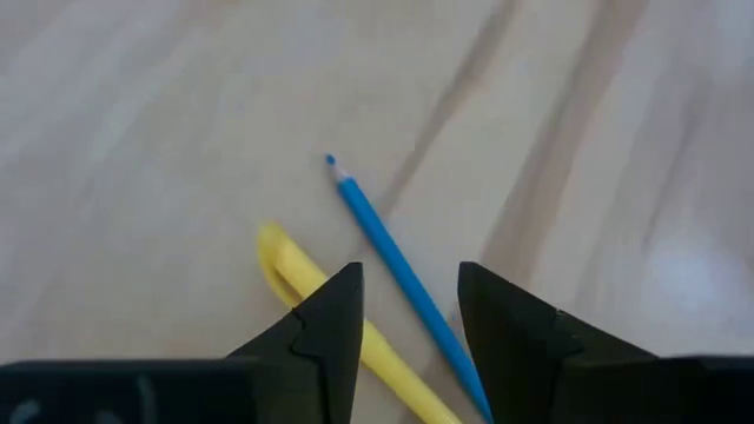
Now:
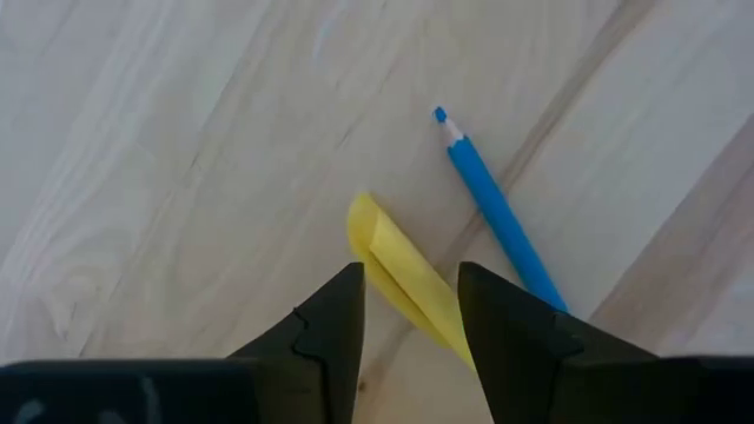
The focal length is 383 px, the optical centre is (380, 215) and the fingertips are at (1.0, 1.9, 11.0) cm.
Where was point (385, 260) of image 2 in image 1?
[291, 278]
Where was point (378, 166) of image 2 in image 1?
[279, 200]
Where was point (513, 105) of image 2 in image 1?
[382, 155]
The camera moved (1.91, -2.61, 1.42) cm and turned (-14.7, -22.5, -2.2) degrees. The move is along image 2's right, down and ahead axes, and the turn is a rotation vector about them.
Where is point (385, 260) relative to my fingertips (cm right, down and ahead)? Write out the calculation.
Same point in image 1: (291, 278)
Lens distortion: small
Without the rotation = (291, 278) rotated by (14.7, 22.5, 2.2) degrees = (444, 177)
Disparity in y = 177 − 260 = -83 px
Pixels from centre = 177 − 215 = -38 px
Depth = (focal length × move down − pixels from centre × move ahead) ÷ disparity = (383 × (-2.61) − (-38) × 1.42) ÷ (-83) = (-999.63 − (-53.96)) ÷ (-83) = -945.67 ÷ (-83) = 11.4 cm
Right of the camera = (x − centre x) × depth ÷ focal length = (385 − 380) × 11.4 ÷ 383 = 0.1 cm
Down from the camera = (y − centre y) × depth ÷ focal length = (260 − 215) × 11.4 ÷ 383 = 1.3 cm
Offset = (right, down, depth) − fingertips = (0.1, 1.3, 11.4) − (1.0, 1.9, 11.0) = (-0.9, -0.6, 0.4) cm
Would closing now pinch that exact spot? maybe
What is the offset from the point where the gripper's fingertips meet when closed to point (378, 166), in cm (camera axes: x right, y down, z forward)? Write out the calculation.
Same point in image 1: (279, 200)
Lens distortion: small
Without the rotation = (279, 200) rotated by (14.7, 22.5, 2.2) degrees = (434, 98)
Disparity in y = 98 − 166 = -68 px
Pixels from centre = 98 − 215 = -117 px
Depth = (focal length × move down − pixels from centre × move ahead) ÷ disparity = (383 × (-2.61) − (-117) × 1.42) ÷ (-68) = (-999.63 − (-166.14)) ÷ (-68) = -833.49 ÷ (-68) = 12.3 cm
Right of the camera = (x − centre x) × depth ÷ focal length = (378 − 380) × 12.3 ÷ 383 = -0.1 cm
Down from the camera = (y − centre y) × depth ÷ focal length = (166 − 215) × 12.3 ÷ 383 = -1.6 cm
Offset = (right, down, depth) − fingertips = (-0.1, -1.6, 12.3) − (1.0, 1.9, 11.0) = (-1.1, -3.5, 1.3) cm
Would closing now pinch that exact spot? no
